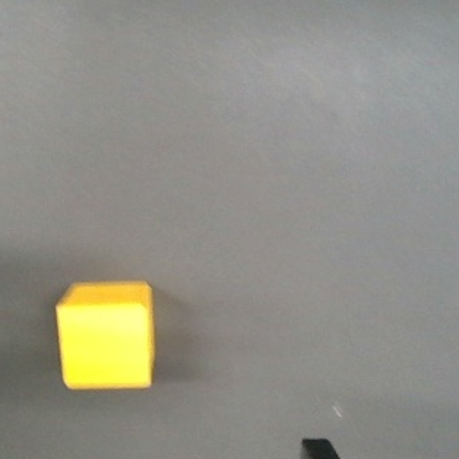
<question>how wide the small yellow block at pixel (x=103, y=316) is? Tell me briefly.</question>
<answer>I'd put it at 0.054 m.</answer>
